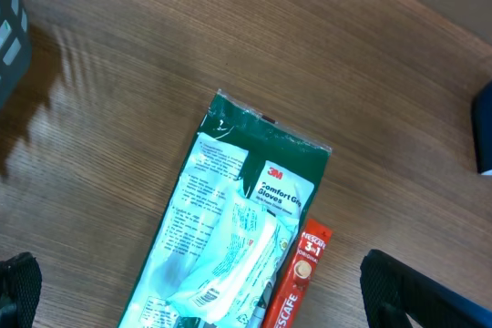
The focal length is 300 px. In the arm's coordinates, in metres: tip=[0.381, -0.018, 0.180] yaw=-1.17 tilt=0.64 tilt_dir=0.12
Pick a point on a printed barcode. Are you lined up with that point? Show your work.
Printed barcode: at (210, 296)
Where the gripper would land if lowered straight down: (167, 231)
Gap right in the image ≈ 0.034 m
Gap up in the image ≈ -0.051 m
Image right, in the arm's axes = (cos(yaw), sin(yaw)) = (cos(-1.17), sin(-1.17)) = (0.390, -0.921)
Image up, in the arm's axes = (-sin(yaw), cos(yaw)) = (0.921, 0.390)
Move = gap right · image right + gap up · image up = 0.034 · (0.390, -0.921) + (-0.051) · (0.921, 0.390) = (-0.034, -0.051) m
Goal = tip + move = (0.381, -0.018) + (-0.034, -0.051) = (0.347, -0.069) m
Distance to move = √((-0.034)² + (-0.051)²) = 0.061 m
Lined up (within 0.02 m)? 0.061 ≥ 0.02, so no
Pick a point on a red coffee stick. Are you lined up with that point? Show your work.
Red coffee stick: at (314, 237)
Where the gripper would land if lowered straight down: (167, 231)
Gap right in the image ≈ 0.151 m
Gap up in the image ≈ -0.008 m
Image right, in the arm's axes = (cos(yaw), sin(yaw)) = (cos(-1.17), sin(-1.17)) = (0.390, -0.921)
Image up, in the arm's axes = (-sin(yaw), cos(yaw)) = (0.921, 0.390)
Move = gap right · image right + gap up · image up = 0.151 · (0.390, -0.921) + (-0.008) · (0.921, 0.390) = (0.052, -0.142) m
Goal = tip + move = (0.381, -0.018) + (0.052, -0.142) = (0.433, -0.160) m
Distance to move = √(0.052² + (-0.142)²) = 0.151 m
Lined up (within 0.02 m)? 0.151 ≥ 0.02, so no
